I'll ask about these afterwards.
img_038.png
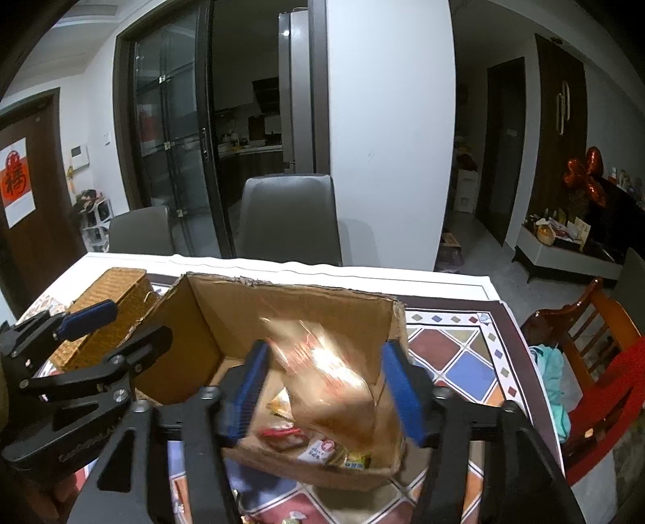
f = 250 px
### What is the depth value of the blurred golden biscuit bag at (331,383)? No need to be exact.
Roughly 10 cm.

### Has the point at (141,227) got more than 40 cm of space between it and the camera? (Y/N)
Y.

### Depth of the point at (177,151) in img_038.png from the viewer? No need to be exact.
Roughly 128 cm.

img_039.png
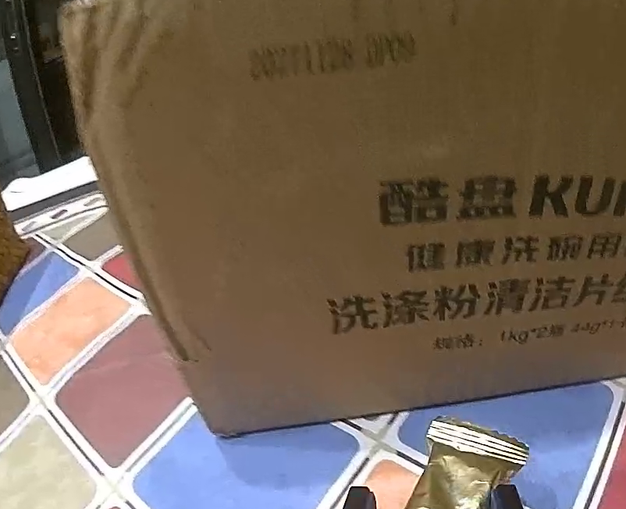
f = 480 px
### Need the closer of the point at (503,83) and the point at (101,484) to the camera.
The point at (503,83).

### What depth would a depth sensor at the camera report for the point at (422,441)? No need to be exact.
Roughly 16 cm.

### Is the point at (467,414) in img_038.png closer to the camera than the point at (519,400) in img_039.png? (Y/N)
Y.

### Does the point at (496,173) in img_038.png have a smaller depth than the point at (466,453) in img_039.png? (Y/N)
N.

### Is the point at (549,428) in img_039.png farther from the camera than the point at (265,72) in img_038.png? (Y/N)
N.

